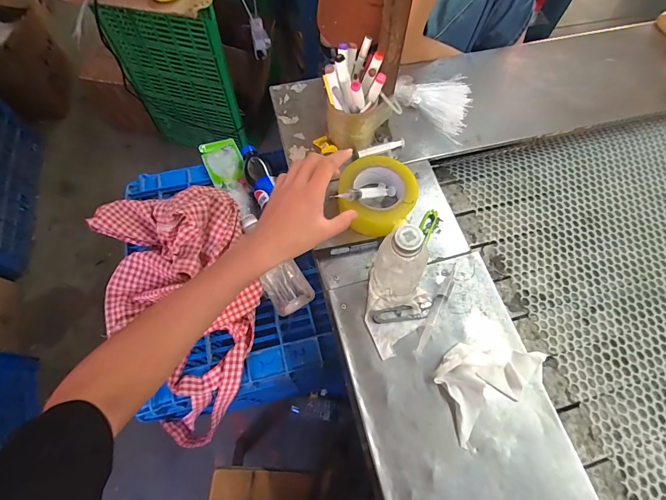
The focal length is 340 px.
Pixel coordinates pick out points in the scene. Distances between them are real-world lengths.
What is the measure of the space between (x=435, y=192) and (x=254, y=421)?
0.923 meters

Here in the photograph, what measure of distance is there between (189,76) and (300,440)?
1245 millimetres

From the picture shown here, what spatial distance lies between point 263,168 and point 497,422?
0.566 meters

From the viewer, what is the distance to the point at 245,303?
21.36 inches

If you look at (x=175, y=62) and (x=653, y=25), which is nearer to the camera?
(x=653, y=25)

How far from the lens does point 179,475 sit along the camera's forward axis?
3.507 feet

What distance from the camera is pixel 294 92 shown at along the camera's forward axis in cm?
66.3

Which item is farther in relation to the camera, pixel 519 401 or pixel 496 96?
pixel 496 96

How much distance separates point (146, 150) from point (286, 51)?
0.785 m

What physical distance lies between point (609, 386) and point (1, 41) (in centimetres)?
208.9

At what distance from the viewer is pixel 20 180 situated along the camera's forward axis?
4.560ft

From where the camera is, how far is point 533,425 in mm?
431

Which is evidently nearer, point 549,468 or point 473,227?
point 549,468

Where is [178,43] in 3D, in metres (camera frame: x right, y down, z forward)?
(-0.486, -0.647, 1.058)

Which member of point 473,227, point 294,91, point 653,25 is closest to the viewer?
point 473,227

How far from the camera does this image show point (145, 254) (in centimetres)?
58.6

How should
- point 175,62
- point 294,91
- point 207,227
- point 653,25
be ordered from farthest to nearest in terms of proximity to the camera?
point 175,62, point 653,25, point 294,91, point 207,227

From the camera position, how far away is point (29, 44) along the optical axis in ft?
4.554

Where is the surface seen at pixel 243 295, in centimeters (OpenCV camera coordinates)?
(-14.0, 7.0, 54.0)

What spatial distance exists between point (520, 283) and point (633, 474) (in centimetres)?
27.1

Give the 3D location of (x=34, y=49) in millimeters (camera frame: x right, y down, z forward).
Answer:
(-1239, -832, 1412)

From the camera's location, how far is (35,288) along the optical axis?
1.313 metres

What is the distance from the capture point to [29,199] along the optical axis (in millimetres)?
1426
